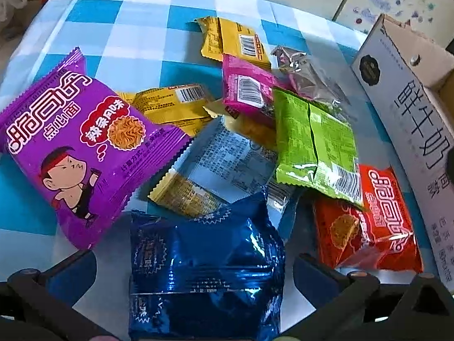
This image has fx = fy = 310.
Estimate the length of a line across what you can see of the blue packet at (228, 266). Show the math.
Actual span ≈ 6.7 cm
Edge pixels: (131, 265), (284, 267)
Apparent span = √((284 - 131)² + (267 - 265)²) = 153 px
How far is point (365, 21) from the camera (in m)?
0.380
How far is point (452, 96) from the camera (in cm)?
32.6
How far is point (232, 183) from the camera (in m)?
0.179
